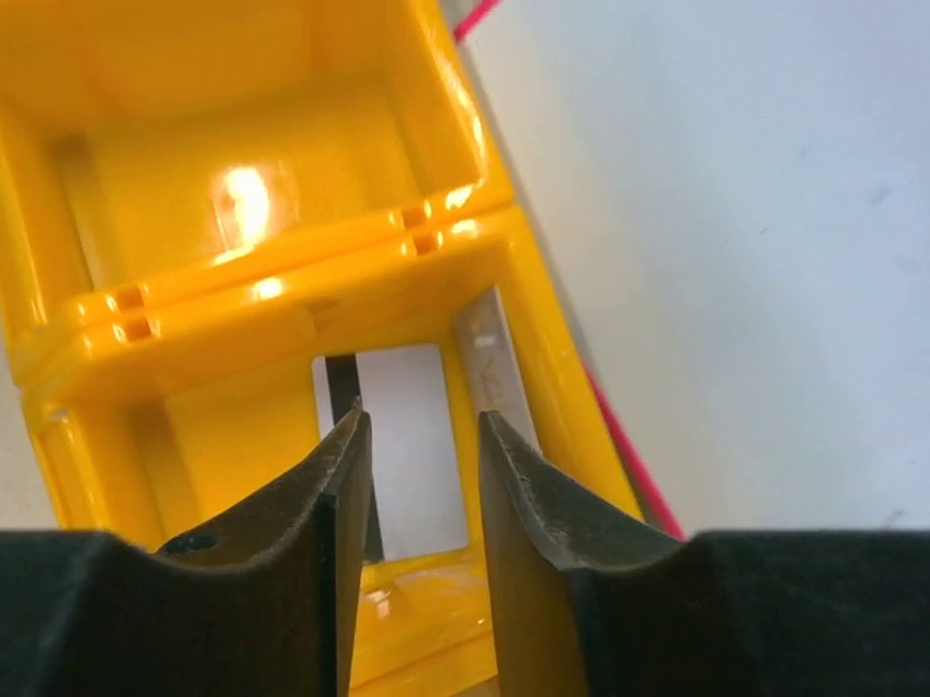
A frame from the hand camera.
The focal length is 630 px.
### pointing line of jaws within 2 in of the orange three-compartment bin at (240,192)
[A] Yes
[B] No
B

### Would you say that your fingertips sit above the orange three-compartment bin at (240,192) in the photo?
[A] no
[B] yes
A

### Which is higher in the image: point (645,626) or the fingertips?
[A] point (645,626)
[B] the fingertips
B

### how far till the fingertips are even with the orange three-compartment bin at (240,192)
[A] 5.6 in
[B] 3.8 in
A

